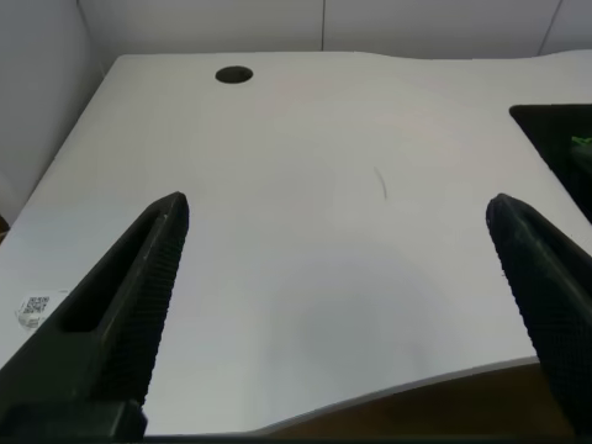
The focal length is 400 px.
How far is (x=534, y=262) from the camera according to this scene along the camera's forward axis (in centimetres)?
9.0

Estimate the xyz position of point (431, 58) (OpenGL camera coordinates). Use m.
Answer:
(0.249, 0.301, -0.722)

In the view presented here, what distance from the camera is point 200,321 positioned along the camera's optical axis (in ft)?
1.075

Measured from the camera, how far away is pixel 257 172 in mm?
462

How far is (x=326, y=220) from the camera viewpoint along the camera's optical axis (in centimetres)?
40.7

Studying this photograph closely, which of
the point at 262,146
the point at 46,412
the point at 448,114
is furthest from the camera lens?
the point at 448,114

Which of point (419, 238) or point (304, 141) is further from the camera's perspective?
point (304, 141)

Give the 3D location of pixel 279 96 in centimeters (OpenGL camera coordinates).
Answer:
(-2.4, 18.3, -58.2)

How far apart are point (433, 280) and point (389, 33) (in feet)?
1.688

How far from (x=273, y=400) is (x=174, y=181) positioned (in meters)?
0.268

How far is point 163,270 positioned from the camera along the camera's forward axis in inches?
3.93

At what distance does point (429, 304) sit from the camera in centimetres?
33.8

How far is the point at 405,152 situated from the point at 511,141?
145 mm

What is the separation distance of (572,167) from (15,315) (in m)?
0.597

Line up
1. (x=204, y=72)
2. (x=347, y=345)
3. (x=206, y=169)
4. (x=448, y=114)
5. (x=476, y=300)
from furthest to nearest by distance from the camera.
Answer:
(x=204, y=72), (x=448, y=114), (x=206, y=169), (x=476, y=300), (x=347, y=345)

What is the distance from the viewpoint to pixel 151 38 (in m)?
0.687

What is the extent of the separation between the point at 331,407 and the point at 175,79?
0.534 metres

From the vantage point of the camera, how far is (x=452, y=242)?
38.5 centimetres

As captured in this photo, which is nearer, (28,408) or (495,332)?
(28,408)

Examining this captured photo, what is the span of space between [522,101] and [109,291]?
0.638 m

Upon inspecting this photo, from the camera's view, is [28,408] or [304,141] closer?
[28,408]

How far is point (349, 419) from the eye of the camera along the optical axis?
0.925 feet

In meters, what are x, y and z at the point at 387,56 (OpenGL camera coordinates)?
(0.168, 0.304, -0.721)
